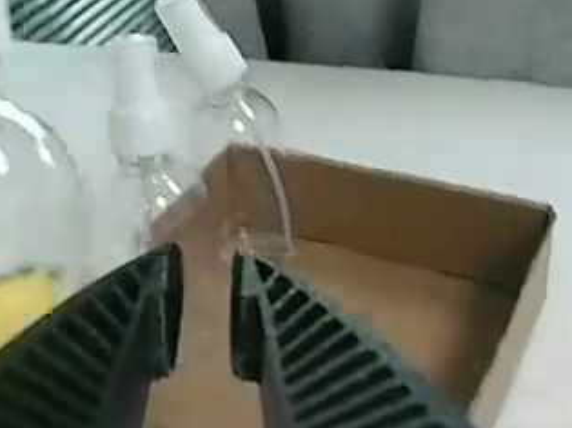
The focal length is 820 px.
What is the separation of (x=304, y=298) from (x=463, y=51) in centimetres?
47.4

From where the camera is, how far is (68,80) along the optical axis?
0.610m

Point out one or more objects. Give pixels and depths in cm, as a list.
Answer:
- box (445, 251): 39.9 cm

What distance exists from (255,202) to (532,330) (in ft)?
0.454

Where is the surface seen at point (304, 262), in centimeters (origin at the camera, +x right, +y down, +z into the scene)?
(0.9, 2.4, 42.3)

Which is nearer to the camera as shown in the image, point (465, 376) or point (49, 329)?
point (49, 329)

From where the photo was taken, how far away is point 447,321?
388mm

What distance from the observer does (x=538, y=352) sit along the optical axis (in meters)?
0.352

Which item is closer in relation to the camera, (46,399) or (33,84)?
(46,399)

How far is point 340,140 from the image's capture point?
50.2 cm

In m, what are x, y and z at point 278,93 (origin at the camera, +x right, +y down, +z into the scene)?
(-0.005, -0.083, 0.559)

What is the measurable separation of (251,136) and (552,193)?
0.164 m

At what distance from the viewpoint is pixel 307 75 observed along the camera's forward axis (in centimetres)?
56.8

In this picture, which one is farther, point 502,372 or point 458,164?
point 458,164

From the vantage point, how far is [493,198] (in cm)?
36.4

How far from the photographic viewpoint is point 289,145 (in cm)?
50.4

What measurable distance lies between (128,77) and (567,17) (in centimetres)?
33.4

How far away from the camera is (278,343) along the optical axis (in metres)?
0.113
